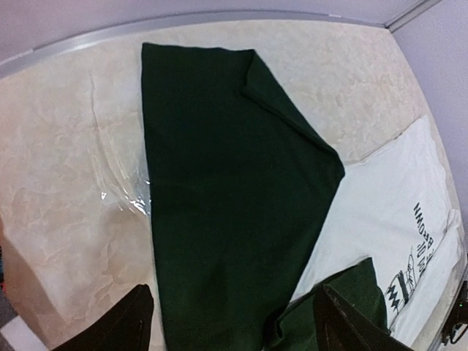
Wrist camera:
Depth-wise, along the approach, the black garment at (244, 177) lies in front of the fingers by 14.3 centimetres.
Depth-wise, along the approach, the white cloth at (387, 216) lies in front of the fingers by 19.3 centimetres.
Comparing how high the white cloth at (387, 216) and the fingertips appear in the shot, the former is higher.
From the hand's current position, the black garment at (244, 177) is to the right.
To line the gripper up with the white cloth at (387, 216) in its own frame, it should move 22.6 centimetres right and 10.2 centimetres down.
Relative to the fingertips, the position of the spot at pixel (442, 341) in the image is lower.
